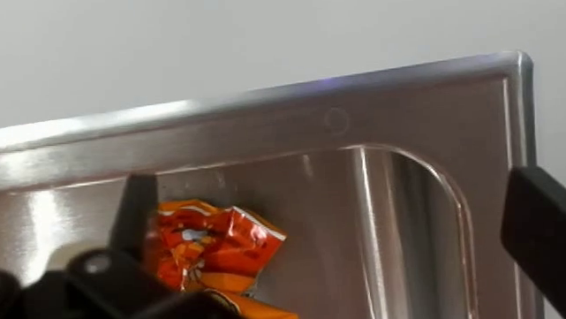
Prompt: Camera-to-point at column 199, row 216 range? In cm, please.
Response: ~41.6 centimetres

Prompt: What distance separates the point at column 469, row 114 from the camera? In cm, please.
Response: ~30.3 centimetres

Prompt: Of the two, the point at column 315, row 183 and the point at column 294, row 120, which one is farther back?
Response: the point at column 315, row 183

Prompt: the depth at the point at column 441, row 295? In cm, please.
Response: ~37.3 centimetres

Prompt: Guess how far the point at column 44, row 61 is from the lens. In cm, please.
Response: ~30.9 centimetres

